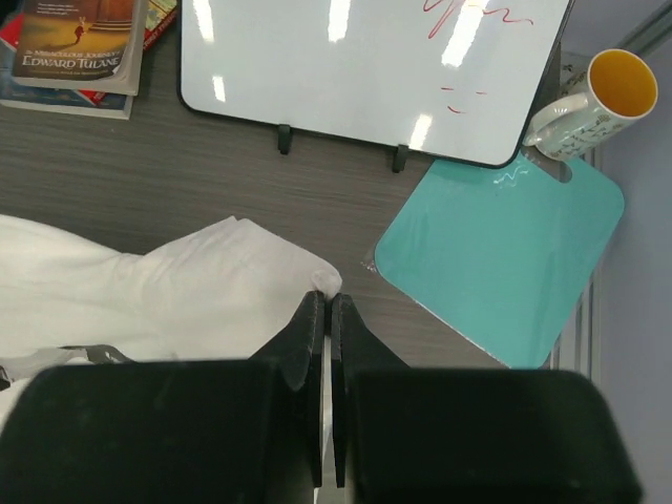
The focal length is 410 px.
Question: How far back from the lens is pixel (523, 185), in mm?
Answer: The depth is 545 mm.

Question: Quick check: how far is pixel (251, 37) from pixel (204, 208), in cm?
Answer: Roughly 20.0 cm.

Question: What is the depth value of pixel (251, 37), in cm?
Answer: 45.3 cm.

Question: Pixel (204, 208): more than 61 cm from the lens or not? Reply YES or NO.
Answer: NO

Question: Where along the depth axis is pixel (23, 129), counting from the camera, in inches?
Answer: About 19.0 in.

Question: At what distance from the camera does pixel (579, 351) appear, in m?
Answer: The camera is 0.513 m from pixel (579, 351).

